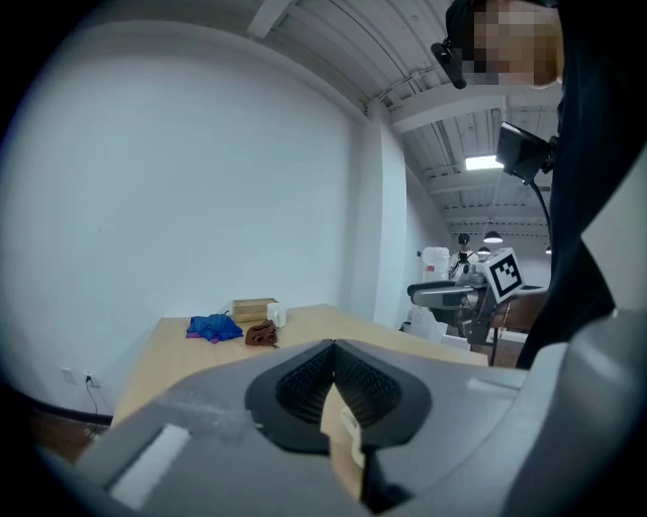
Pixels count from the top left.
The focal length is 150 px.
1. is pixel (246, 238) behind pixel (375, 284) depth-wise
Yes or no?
no
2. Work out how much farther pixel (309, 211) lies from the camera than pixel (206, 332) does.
50.1 cm, approximately.
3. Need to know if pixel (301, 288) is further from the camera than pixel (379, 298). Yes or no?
no
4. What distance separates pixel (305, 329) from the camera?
Estimated at 64.3 cm.
